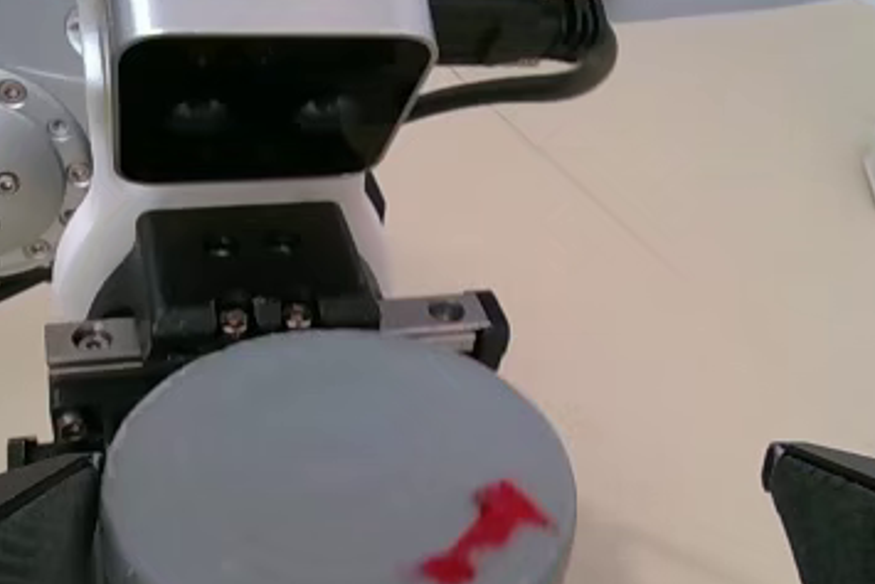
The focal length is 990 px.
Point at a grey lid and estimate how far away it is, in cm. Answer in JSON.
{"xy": [289, 479], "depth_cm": 9.4}
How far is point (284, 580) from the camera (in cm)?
8.3
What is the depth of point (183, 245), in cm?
15.4
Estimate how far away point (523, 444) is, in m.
0.099
